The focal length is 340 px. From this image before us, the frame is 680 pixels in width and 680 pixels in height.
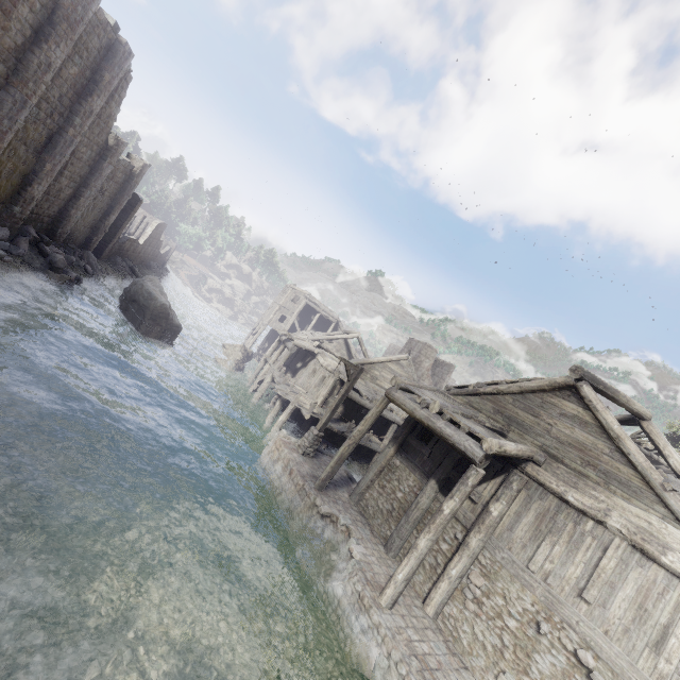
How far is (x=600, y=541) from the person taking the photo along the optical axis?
27.7 ft

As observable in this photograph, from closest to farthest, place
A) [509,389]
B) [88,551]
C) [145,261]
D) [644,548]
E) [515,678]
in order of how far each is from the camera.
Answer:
[88,551], [644,548], [515,678], [509,389], [145,261]

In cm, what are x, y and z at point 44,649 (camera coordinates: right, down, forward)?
(-455, 476, 522)

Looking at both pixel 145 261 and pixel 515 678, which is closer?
pixel 515 678

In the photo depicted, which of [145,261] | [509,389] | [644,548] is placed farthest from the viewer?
[145,261]

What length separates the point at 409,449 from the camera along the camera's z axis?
13766 millimetres

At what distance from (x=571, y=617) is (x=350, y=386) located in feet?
33.3

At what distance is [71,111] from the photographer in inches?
736

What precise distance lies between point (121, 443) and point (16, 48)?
55.9ft

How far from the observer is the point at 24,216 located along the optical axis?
19.8m

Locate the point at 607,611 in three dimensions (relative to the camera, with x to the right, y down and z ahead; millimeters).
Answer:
(6137, 6235, 7809)

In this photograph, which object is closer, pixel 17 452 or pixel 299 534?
pixel 17 452

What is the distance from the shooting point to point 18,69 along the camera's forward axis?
14641 millimetres

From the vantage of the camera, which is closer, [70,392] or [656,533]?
[656,533]

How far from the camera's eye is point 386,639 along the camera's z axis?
8102 mm

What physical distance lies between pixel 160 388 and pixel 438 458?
44.7ft

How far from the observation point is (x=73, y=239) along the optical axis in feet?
87.5

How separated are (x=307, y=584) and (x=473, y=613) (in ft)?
15.6

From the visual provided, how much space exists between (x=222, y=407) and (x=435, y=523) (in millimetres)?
14250

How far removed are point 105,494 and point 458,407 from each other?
1070cm

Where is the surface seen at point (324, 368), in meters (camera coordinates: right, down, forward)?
(-1.11, 2.03, 24.45)

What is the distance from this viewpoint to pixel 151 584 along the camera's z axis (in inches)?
285

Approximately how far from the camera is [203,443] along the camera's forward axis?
14.5 m
